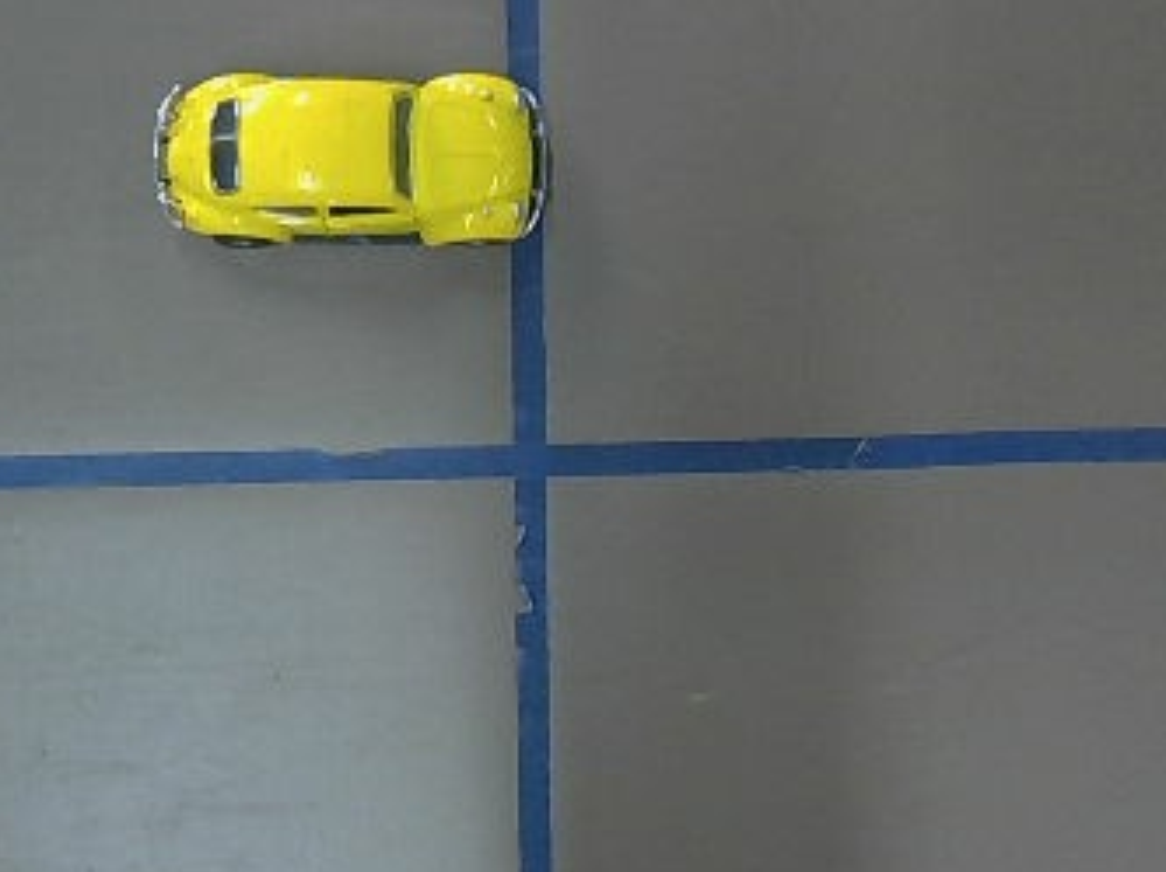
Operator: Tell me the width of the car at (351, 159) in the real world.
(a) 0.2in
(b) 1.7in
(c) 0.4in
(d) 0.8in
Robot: b
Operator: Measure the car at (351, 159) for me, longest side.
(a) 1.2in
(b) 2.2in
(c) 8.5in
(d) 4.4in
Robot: d
